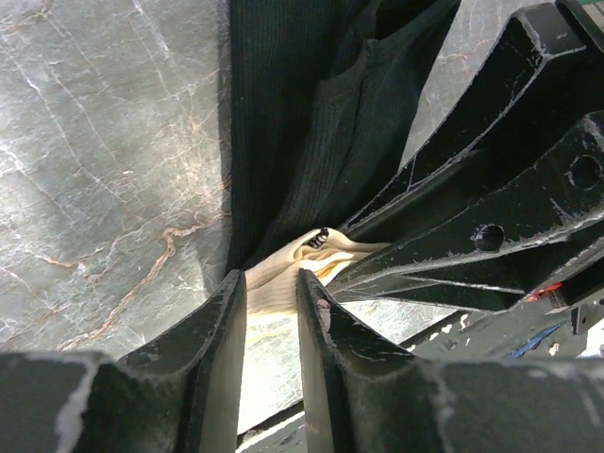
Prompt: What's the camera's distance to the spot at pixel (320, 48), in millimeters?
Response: 173 mm

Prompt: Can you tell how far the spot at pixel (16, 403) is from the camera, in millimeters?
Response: 30 mm

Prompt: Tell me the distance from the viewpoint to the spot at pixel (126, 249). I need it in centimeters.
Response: 15.1 cm

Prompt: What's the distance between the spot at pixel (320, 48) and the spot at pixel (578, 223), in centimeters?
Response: 11.8 cm

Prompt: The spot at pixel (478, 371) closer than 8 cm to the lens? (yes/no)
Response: yes

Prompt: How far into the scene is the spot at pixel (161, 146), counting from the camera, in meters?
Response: 0.150 m

